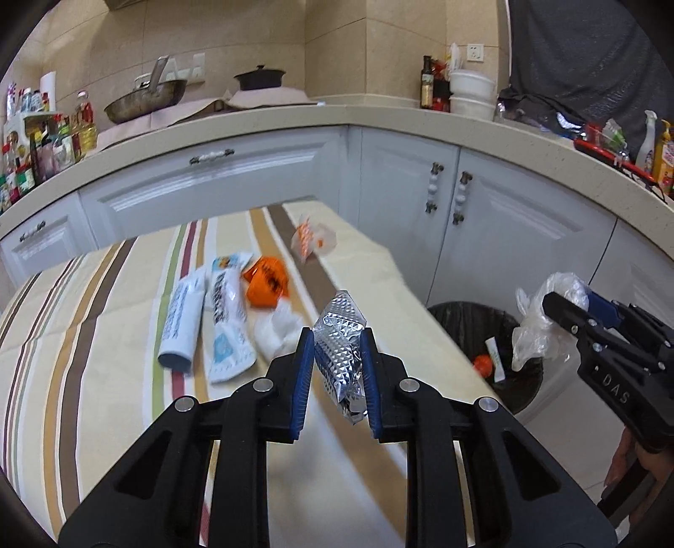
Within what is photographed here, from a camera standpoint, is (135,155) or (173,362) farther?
(135,155)

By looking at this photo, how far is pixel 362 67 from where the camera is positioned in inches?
27.38

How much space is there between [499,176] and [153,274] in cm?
58.3

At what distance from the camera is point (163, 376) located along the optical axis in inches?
6.54

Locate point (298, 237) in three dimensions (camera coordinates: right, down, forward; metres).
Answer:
(-0.046, -0.039, 0.294)

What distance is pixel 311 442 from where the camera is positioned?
138 millimetres

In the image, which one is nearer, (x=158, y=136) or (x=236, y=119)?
(x=158, y=136)

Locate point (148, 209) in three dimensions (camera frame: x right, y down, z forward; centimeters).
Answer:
(-49.1, -16.2, 52.7)

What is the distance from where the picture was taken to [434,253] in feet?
2.011

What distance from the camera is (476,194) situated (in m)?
0.455

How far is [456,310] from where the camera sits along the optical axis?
49.3 cm

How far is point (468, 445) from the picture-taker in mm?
60

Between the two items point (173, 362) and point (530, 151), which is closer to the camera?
point (173, 362)

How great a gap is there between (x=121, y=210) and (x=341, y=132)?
669 millimetres

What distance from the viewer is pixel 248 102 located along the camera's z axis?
595mm

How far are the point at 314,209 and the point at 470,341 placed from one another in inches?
16.35

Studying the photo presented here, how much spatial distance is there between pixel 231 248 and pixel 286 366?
10.83 inches

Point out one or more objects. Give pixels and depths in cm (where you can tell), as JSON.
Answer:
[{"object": "striped table", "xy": [84, 337]}, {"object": "beige counter", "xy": [295, 122], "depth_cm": 61.4}, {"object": "floor", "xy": [569, 443]}, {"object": "orange wrapper", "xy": [268, 283], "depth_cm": 22.8}, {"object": "white-blue packet", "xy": [228, 321], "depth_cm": 18.7}, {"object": "white-orange wrapper", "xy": [312, 238], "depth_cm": 29.3}]
